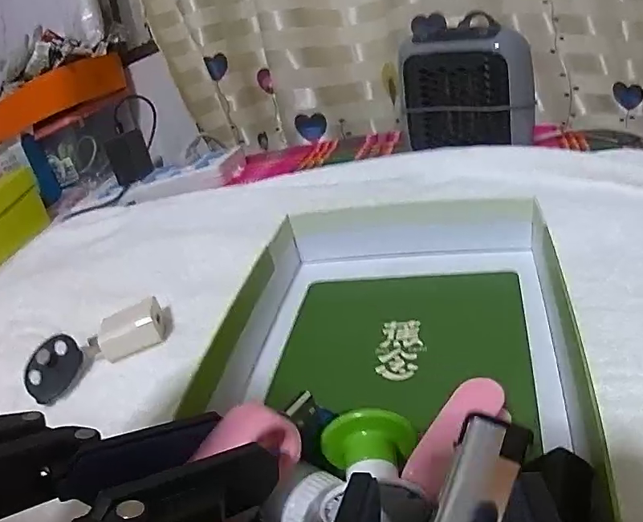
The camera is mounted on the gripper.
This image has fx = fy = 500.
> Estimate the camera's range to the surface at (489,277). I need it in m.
0.254 m.
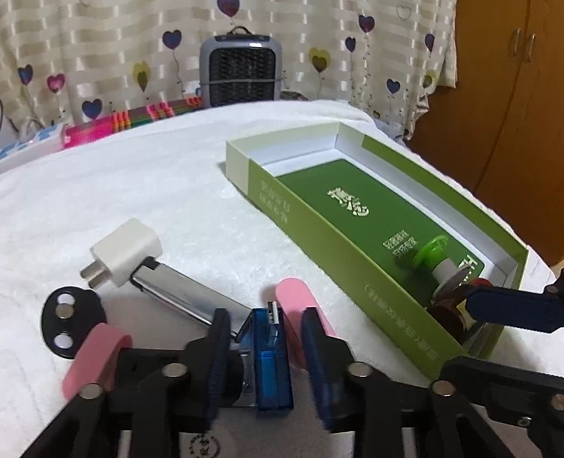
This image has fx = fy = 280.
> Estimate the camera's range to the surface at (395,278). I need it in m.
0.181 m.
